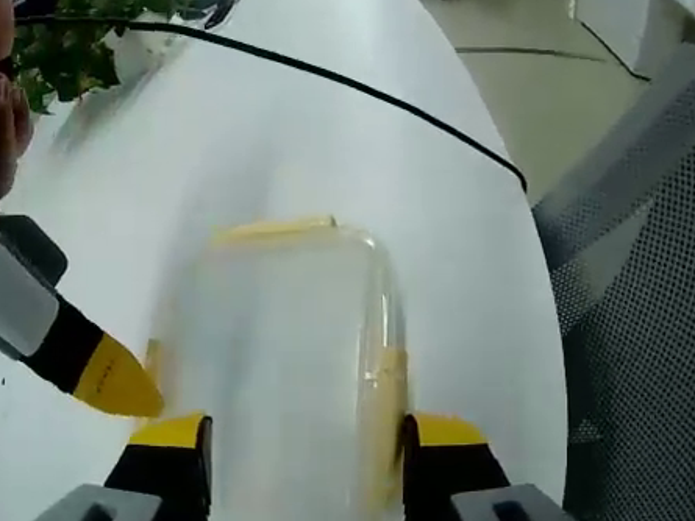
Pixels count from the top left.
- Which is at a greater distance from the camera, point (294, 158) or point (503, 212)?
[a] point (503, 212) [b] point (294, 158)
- b
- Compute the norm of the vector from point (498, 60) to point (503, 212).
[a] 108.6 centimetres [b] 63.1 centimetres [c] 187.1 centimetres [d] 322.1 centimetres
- c
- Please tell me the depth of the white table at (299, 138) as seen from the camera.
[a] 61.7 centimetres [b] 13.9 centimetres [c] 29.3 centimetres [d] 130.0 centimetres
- c
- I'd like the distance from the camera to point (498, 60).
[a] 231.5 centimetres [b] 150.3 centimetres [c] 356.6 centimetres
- b
